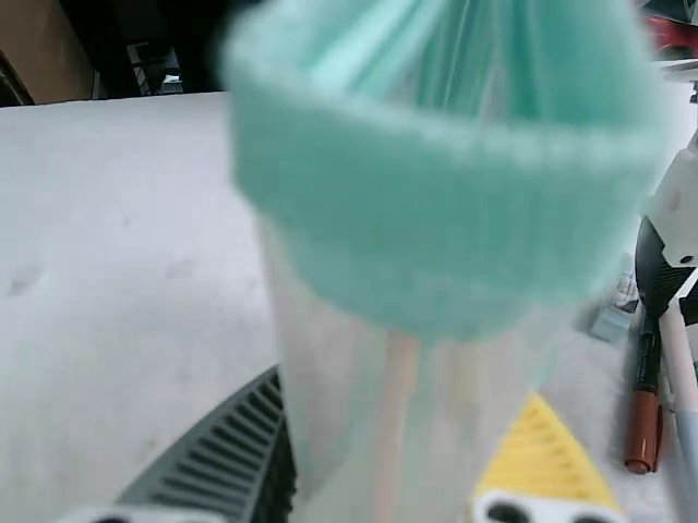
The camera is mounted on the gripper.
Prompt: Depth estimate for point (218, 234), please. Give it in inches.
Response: 13.1 inches

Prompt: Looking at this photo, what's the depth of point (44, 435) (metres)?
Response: 0.239 metres

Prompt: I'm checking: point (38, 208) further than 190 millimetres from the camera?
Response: Yes

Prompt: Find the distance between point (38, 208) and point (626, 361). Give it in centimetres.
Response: 38.9 centimetres

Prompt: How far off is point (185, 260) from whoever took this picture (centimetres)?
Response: 31.7 centimetres

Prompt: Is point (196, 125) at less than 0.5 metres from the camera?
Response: Yes

